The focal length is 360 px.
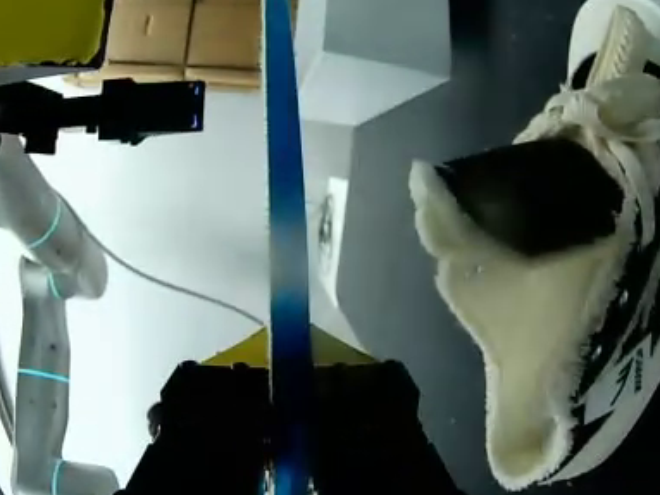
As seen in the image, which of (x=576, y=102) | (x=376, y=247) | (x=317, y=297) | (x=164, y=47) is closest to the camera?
(x=576, y=102)

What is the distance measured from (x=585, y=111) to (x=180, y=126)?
0.149m

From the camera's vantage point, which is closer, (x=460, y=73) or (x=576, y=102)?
(x=576, y=102)

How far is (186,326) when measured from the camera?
155.5cm

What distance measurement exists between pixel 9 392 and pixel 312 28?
2424 mm

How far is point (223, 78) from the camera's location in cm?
125.7

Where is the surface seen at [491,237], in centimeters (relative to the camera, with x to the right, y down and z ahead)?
(4.2, -0.2, 8.9)

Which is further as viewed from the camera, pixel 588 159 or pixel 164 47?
pixel 164 47

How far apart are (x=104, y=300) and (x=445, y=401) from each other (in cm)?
160.4

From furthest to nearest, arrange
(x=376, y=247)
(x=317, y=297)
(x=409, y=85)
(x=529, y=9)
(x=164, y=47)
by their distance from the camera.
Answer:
1. (x=317, y=297)
2. (x=164, y=47)
3. (x=376, y=247)
4. (x=409, y=85)
5. (x=529, y=9)

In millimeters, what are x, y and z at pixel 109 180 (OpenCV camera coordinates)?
(-942, -267, 1341)

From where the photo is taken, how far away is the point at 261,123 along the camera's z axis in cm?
142.4

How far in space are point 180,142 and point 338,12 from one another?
4.126 feet

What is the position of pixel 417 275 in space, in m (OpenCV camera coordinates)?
(0.101, 0.033, 0.412)

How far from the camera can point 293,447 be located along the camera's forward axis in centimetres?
7.3

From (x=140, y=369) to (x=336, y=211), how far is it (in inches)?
48.17

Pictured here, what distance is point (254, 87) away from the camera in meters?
1.308

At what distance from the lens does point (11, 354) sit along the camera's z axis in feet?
4.531

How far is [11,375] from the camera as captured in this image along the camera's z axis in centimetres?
139.9

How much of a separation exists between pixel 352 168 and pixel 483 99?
1.424 feet

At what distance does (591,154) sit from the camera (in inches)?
3.87

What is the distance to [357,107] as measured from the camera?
1.746ft

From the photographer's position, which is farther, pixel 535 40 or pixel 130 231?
pixel 130 231
